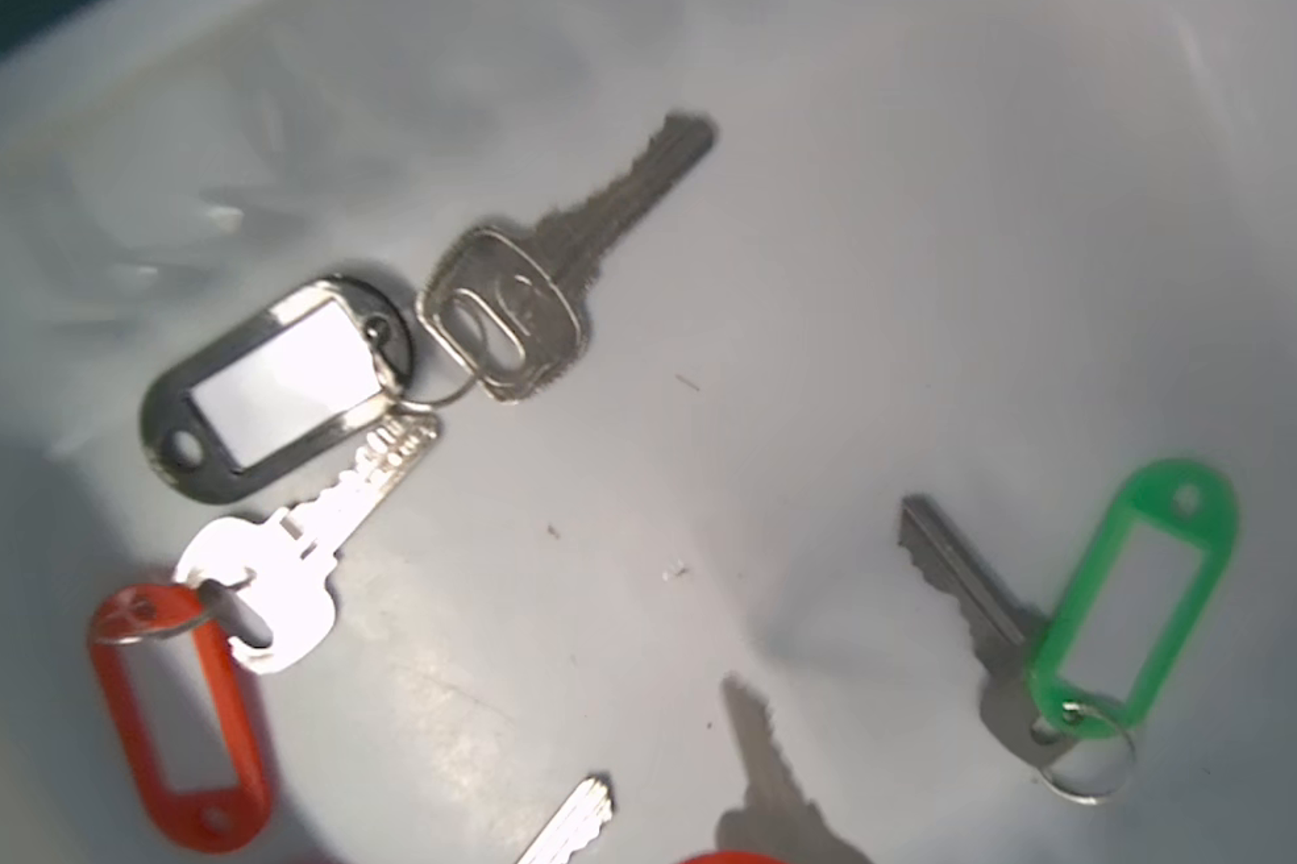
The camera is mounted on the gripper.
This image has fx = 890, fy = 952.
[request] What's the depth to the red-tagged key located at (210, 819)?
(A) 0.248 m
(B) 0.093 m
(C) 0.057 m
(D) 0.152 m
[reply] D
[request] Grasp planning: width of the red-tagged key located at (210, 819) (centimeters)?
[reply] 2.0 cm
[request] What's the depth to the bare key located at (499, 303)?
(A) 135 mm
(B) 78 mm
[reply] A
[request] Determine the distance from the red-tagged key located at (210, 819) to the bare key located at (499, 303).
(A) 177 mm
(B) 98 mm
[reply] B
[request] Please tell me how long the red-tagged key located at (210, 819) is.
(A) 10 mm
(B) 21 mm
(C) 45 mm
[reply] C
